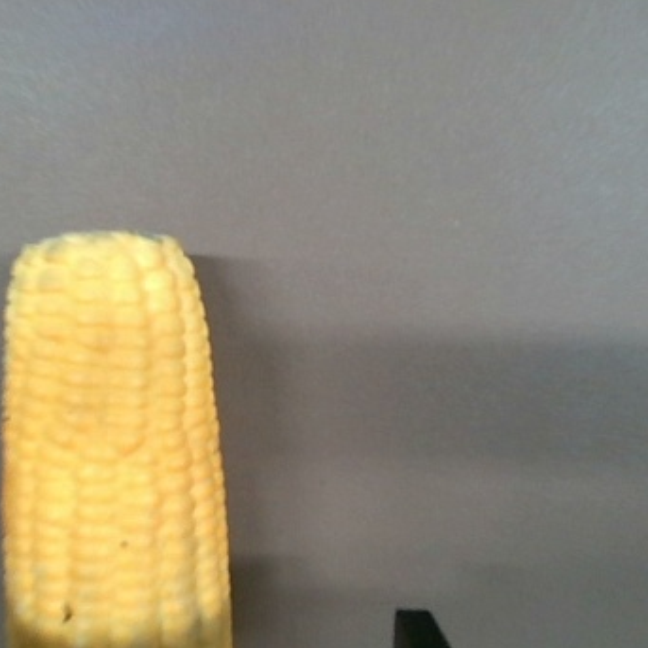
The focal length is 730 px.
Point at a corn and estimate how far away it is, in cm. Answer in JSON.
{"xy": [112, 484], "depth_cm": 13.5}
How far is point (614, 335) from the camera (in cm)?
17.0
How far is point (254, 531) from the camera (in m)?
0.18
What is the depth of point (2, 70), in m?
0.16
